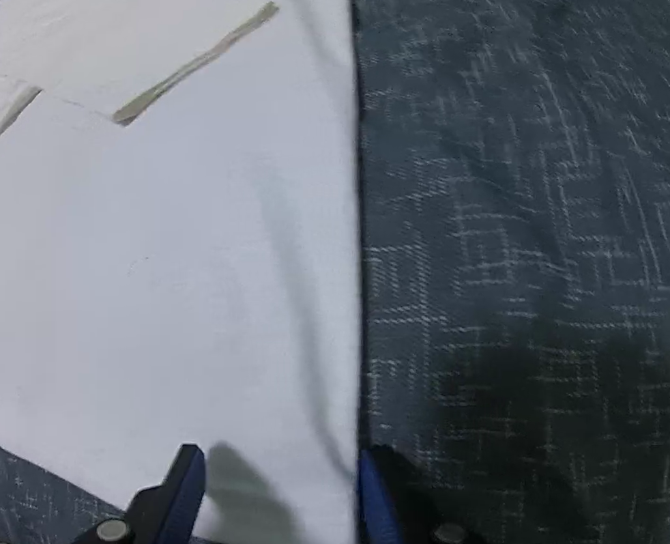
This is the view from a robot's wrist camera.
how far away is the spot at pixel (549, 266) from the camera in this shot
The camera is 0.109 metres from the spot at pixel (549, 266).
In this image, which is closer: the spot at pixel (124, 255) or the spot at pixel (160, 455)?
The spot at pixel (160, 455) is closer.
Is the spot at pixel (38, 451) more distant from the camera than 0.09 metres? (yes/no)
yes
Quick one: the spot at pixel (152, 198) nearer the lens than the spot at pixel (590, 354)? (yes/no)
no
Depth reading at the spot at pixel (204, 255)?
About 0.133 metres.
